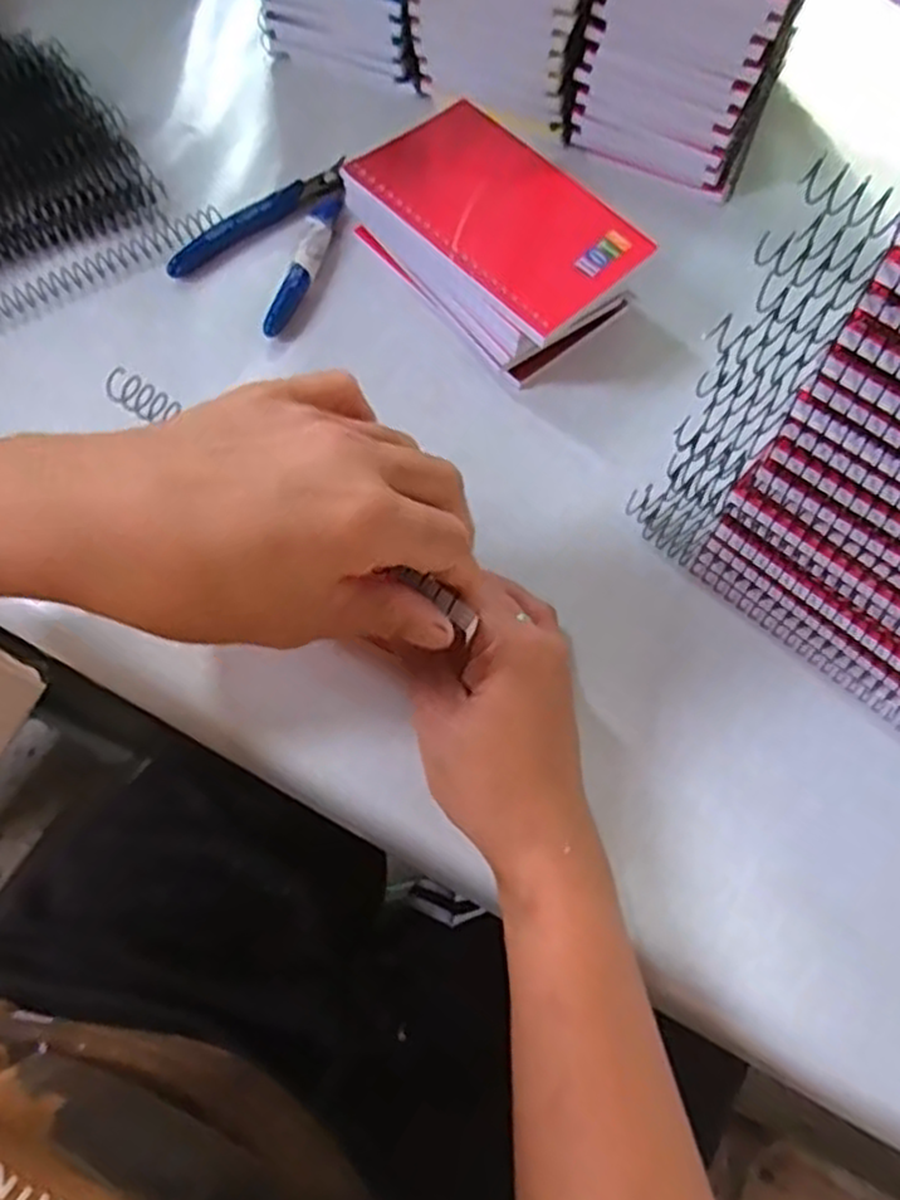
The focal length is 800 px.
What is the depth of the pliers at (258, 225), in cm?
42.5
